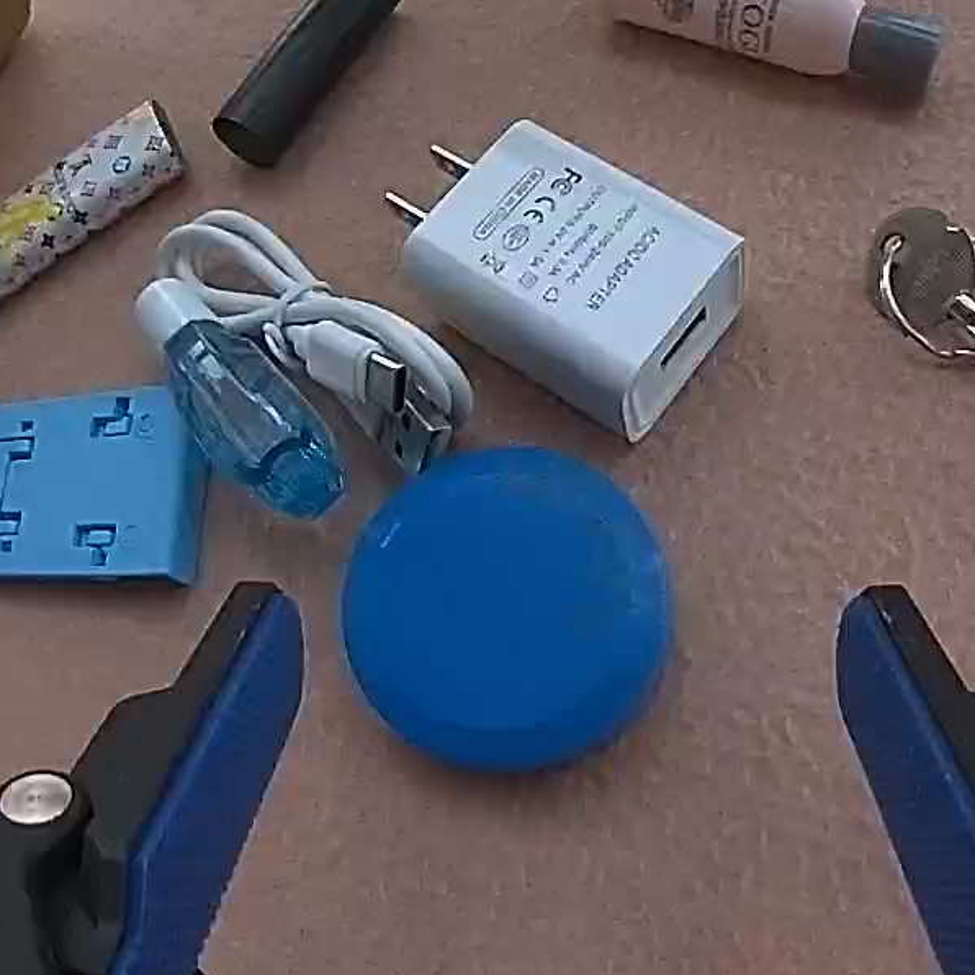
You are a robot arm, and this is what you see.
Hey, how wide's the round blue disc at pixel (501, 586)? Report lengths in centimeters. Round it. 5 cm
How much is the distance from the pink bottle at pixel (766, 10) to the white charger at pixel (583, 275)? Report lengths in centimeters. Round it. 7 cm
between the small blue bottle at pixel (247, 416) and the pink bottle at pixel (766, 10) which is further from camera The pink bottle
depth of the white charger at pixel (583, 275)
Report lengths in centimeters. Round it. 16 cm
